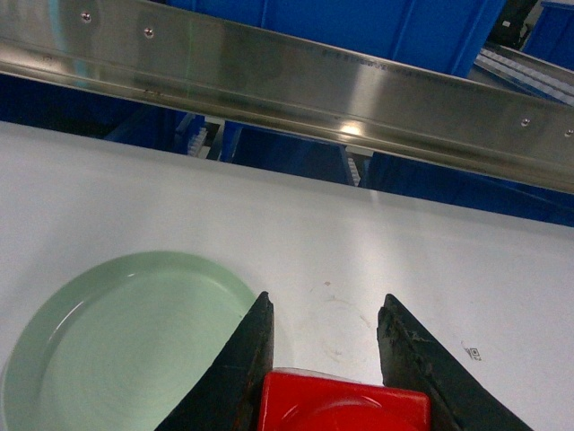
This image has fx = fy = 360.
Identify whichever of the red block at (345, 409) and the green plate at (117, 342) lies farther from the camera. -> Farther: the green plate
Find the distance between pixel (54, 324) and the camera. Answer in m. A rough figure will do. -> Maybe 0.27 m.
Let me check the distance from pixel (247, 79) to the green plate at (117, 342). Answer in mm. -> It's about 269 mm.
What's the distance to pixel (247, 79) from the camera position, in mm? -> It's roughly 364 mm from the lens.
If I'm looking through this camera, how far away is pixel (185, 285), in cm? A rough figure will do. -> Around 33 cm.
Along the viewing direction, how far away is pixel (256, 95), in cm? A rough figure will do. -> Maybe 38 cm.
